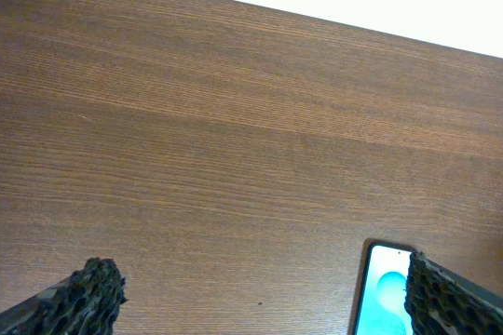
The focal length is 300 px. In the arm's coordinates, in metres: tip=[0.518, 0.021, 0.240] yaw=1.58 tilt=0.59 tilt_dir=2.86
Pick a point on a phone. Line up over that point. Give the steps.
Phone: at (382, 315)
Spot straight below the gripper: (222, 221)
Offset right in the image ≈ 0.191 m
Offset up in the image ≈ -0.112 m
Image right, in the arm's axes = (cos(yaw), sin(yaw)) = (cos(1.58), sin(1.58)) = (-0.009, 1.000)
Image up, in the arm's axes = (-sin(yaw), cos(yaw)) = (-1.000, -0.009)
Move = offset right · image right + offset up · image up = 0.191 · (-0.009, 1.000) + (-0.112) · (-1.000, -0.009) = (0.110, 0.192) m
Goal = tip + move = (0.518, 0.021) + (0.110, 0.192) = (0.628, 0.213) m
Distance to move = √(0.110² + 0.192²) = 0.221 m
Lined up to begin with (within 0.02 m)? 0.221 ≥ 0.02, so no
